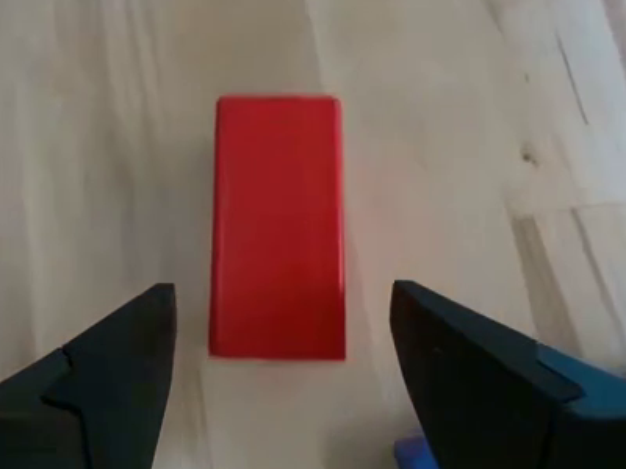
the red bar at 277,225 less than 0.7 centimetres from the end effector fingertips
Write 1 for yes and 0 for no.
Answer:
0
